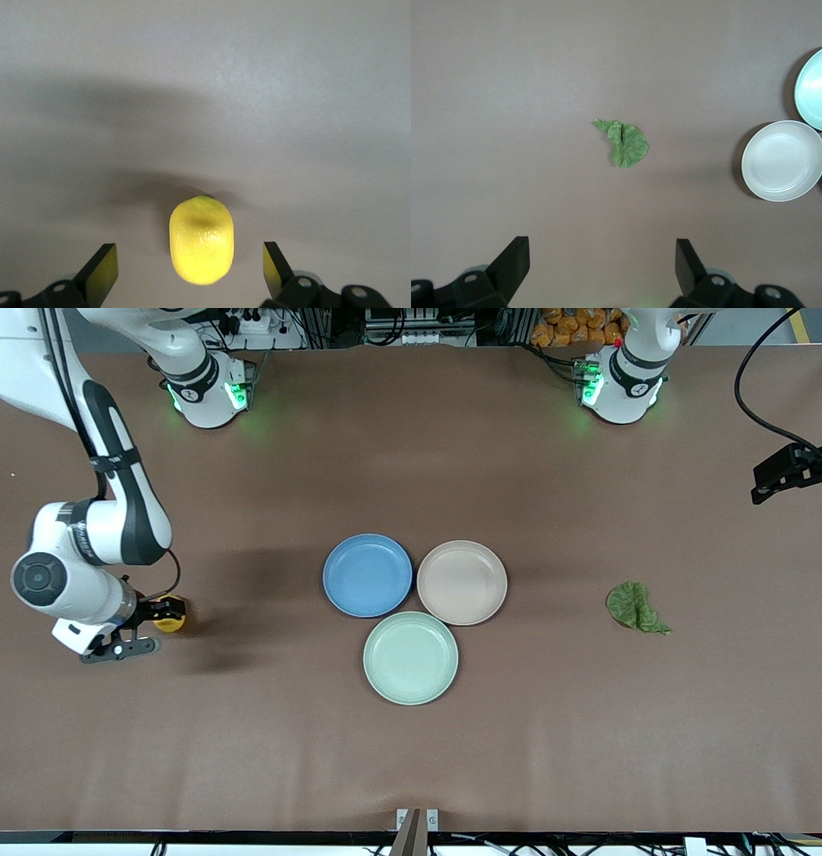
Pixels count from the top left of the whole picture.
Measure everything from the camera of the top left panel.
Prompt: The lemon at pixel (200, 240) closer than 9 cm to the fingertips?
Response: Yes.

